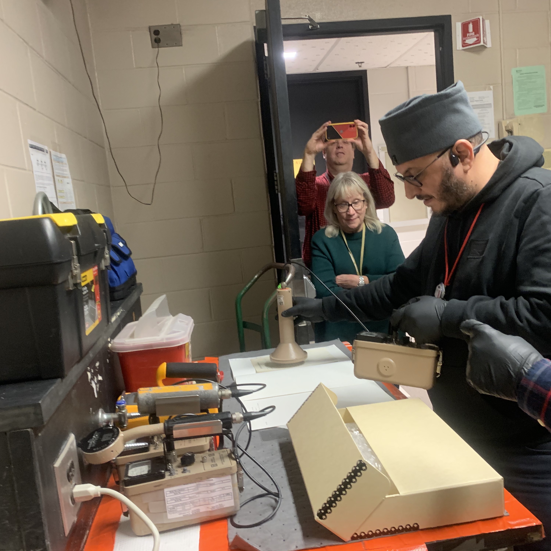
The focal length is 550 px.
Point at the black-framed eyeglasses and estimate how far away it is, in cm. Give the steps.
Pixel: (414, 177)
Edge pixels: (399, 180), (488, 135)
Span in the image = √((488 − 399)² + (180 − 135)²) = 100 px
Actual span ≈ 19.6 cm
Distance from the camera = focal length × actual span / span in the image = 550 × 19.6 / 100 = 107.8 cm
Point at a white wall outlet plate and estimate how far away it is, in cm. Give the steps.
Pixel: (67, 481)
Edge pixels: (67, 535), (69, 434)
Span in the image = √((69 − 67)² + (535 − 434)²) = 101 px
Actual span ≈ 12.1 cm
Distance from the camera = focal length × actual span / span in the image = 550 × 12.1 / 101 = 65.9 cm
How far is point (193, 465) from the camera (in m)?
0.700
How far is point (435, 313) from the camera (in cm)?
94.8
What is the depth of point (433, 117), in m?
1.010
